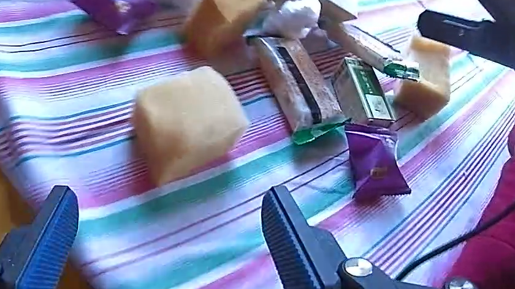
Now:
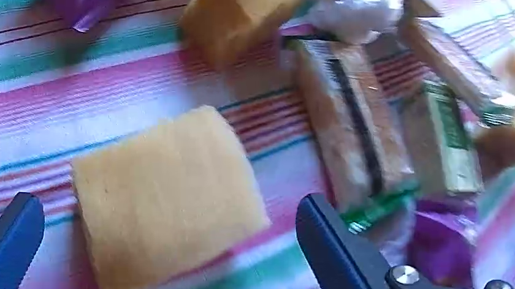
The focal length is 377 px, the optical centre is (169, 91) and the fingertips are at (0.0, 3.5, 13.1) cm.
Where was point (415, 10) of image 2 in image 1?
[338, 16]
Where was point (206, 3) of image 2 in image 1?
[200, 14]
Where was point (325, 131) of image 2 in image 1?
[278, 88]
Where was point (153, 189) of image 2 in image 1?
[186, 106]
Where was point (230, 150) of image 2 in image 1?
[226, 89]
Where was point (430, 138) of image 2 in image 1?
[353, 91]
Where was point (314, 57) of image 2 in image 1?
[268, 47]
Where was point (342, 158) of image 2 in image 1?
[291, 101]
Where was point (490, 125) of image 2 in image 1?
[400, 83]
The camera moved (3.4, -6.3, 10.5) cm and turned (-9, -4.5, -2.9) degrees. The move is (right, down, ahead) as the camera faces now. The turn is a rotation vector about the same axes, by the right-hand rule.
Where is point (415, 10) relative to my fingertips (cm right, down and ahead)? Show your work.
Same point in image 1: (338, 16)
Lens distortion: too large to triangulate
Depth by eye ≈ 20.4 cm
Right of the camera ≈ 16.1 cm
Down from the camera ≈ -5.3 cm
Offset = (right, down, depth) - fingertips = (16.1, -5.3, 20.4) - (0.0, 3.5, 13.1) = (16.1, -8.8, 7.3) cm
Between the fingers? no
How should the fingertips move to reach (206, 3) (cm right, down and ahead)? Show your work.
Same point in image 1: (200, 14)
Lens distortion: small
Without the rotation = (200, 14) rotated by (9, 4.5, 2.9) degrees = (238, -49)
Disparity in y = -49 - 3 = -52 px
Pixels from centre = -49 - 91 = -140 px
Depth = (focal length * move down - pixels from centre * move ahead) / disparity = (377 * (-6.3) - (-140) * 10.5) / (-52) = (-2375.1 - (-1470)) / (-52) = -905.1 / (-52) = 17.4 cm
Right of the camera = (x - centre x) * depth / focal length = (206 - 169) * 17.4 / 377 = 1.7 cm
Down from the camera = (y - centre y) * depth / focal length = (3 - 91) * 17.4 / 377 = -4.1 cm
Offset = (right, down, depth) - fingertips = (1.7, -4.1, 17.4) - (0.0, 3.5, 13.1) = (1.7, -7.6, 4.3) cm
Between the fingers? no
